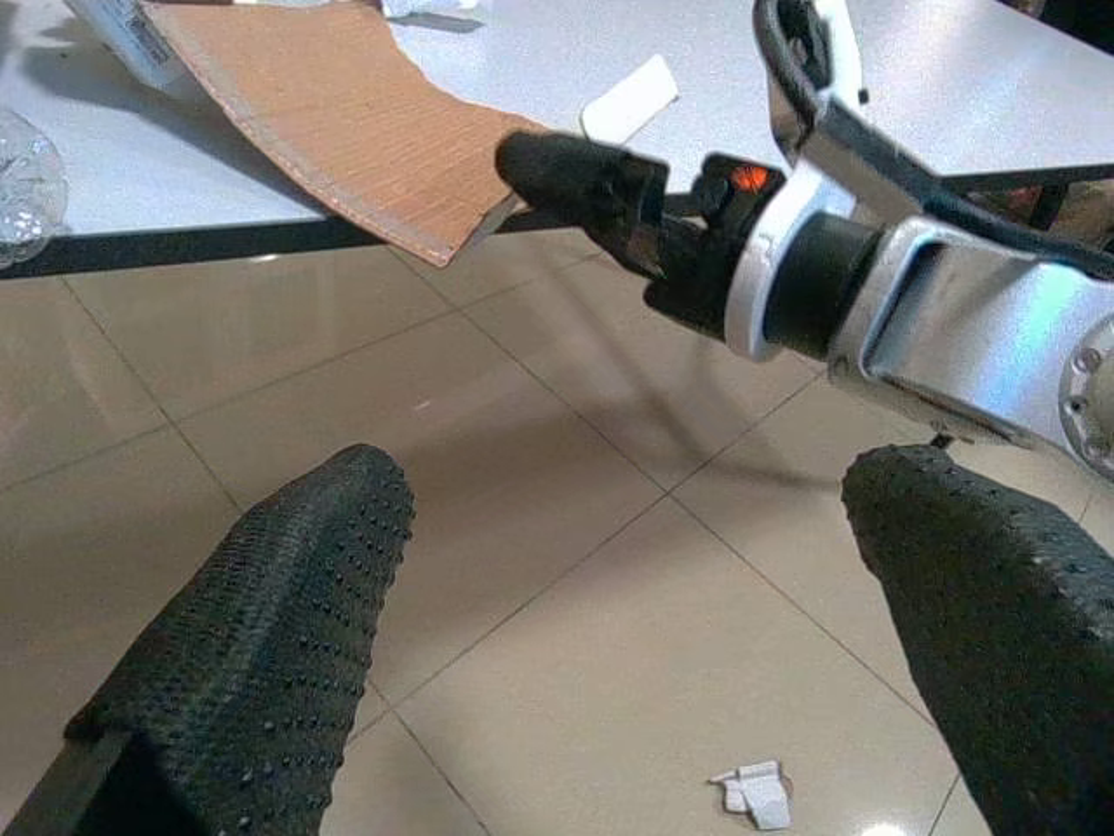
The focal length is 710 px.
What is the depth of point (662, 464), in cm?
105.1
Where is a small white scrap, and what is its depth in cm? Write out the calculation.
Pixel: (751, 793)
Endpoints: (724, 807), (786, 791)
Size in pixels = sqrt((786 - 724)^2 + (807 - 791)^2) = 64 px
True size: about 7.4 cm
Distance from the camera = focal length * true size / size in pixels = 710 * 7.4 / 64 = 82.1 cm
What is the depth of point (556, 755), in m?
0.781
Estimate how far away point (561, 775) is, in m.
0.768
